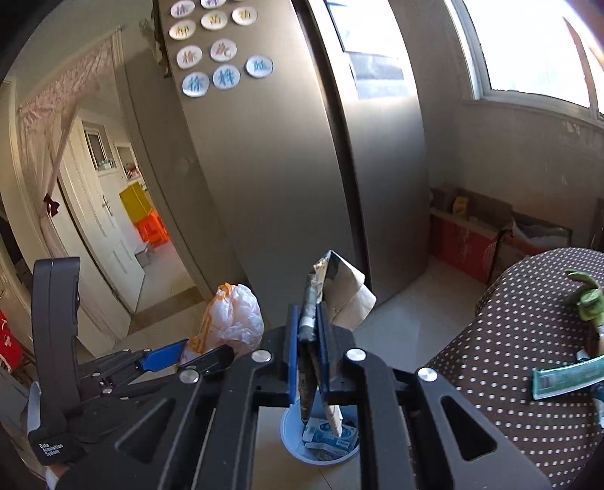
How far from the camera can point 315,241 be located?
809 millimetres

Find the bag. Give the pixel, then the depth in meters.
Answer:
(234, 317), 0.178 meters

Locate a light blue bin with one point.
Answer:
[291, 426]

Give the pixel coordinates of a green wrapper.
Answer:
(566, 379)

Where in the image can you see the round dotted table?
(510, 339)

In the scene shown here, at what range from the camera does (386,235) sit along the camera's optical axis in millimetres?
949

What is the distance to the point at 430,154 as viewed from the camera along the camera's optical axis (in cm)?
123.2

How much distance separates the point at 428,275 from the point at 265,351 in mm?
1362

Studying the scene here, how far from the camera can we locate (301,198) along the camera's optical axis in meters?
0.722

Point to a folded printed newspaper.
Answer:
(340, 287)

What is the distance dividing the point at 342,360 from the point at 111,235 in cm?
249.2

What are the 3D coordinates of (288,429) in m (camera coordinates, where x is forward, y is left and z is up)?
(0.537, 0.045, -0.527)

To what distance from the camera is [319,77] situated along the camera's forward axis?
22.91 inches

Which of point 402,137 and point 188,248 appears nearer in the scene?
point 402,137

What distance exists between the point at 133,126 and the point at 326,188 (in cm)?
112.8

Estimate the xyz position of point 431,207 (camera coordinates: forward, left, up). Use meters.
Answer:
(1.198, -0.744, 0.256)

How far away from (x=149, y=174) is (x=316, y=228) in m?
1.013

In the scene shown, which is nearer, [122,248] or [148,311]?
[148,311]

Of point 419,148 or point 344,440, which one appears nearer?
point 344,440

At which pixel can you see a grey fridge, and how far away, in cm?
[283, 170], 65.9 cm

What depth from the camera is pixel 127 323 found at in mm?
1475

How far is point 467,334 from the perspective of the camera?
7.30 inches

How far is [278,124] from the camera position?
0.593m
